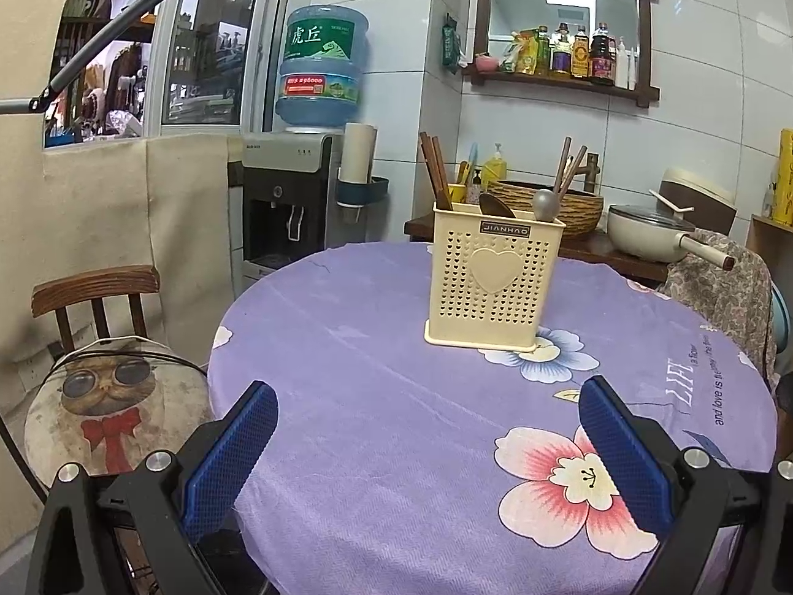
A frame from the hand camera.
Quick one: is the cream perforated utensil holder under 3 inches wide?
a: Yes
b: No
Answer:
b
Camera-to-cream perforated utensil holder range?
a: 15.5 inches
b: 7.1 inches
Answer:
a
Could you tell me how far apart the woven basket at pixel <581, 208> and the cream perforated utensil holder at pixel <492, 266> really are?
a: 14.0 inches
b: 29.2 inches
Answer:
b
